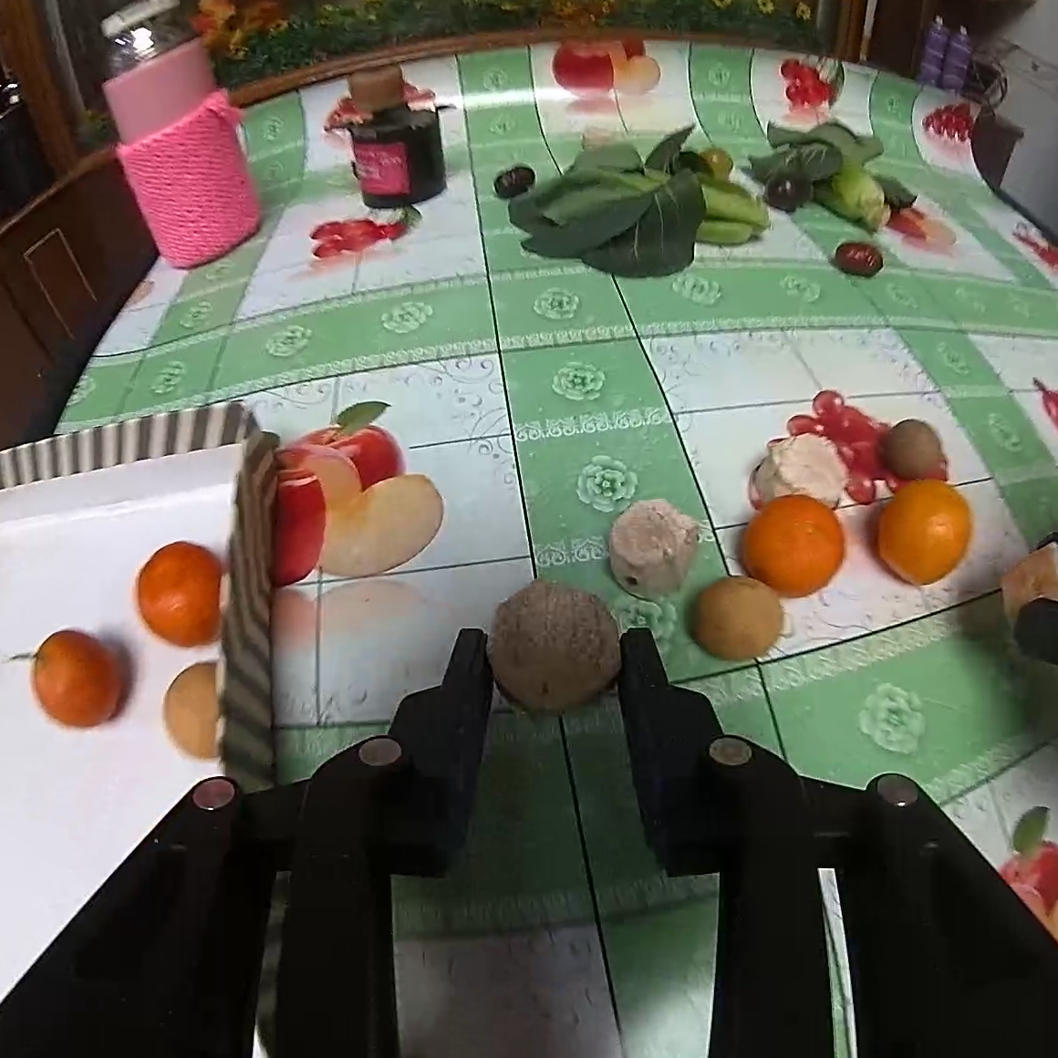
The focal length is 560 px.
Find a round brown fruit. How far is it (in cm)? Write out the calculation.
Position in the image: (554, 646)
Endpoints: (489, 647), (619, 647)
Span in pixels = 619 - 489 = 130 px
True span ≈ 2.6 cm
Distance from the camera = focal length × true span / span in pixels = 560 × 2.6 / 130 = 11.2 cm
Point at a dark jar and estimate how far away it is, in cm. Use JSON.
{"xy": [397, 147], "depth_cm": 27.2}
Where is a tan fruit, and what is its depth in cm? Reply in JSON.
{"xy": [191, 708], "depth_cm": 11.5}
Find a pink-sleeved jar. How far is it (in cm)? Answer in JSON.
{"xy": [184, 147], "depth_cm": 22.1}
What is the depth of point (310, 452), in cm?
19.4
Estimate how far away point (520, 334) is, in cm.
22.8
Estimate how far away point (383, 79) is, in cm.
24.2
